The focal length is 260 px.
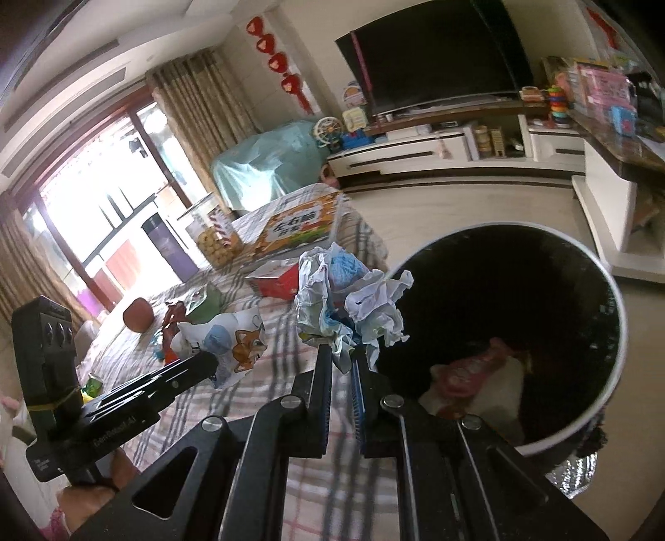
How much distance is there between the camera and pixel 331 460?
5.50 inches

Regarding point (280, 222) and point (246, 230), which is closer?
point (280, 222)

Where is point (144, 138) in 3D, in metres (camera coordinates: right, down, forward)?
(-1.870, -1.427, 1.644)

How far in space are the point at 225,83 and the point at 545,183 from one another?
298.5cm

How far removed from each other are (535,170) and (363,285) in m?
1.527

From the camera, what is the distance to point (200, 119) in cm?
187.1

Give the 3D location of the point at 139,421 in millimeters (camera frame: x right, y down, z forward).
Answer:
(-98, 67, 85)

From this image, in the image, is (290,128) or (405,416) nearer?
(405,416)

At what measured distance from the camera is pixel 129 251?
8.385 feet

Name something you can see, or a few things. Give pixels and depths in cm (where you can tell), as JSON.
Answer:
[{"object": "pink wrapper", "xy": [474, 366], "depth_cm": 22.8}, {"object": "crumpled paper ball", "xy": [345, 304], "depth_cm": 11.5}, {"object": "bin", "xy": [607, 389]}]

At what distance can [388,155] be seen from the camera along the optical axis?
5.082 ft

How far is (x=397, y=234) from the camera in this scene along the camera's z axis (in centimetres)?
126.3

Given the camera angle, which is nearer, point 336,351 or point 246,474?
point 246,474

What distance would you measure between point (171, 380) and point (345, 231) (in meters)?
0.303

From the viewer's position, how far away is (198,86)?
172.4 cm

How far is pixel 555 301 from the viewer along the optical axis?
0.573 feet

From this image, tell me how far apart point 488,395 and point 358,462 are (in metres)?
0.151

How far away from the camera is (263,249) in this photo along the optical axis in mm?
396
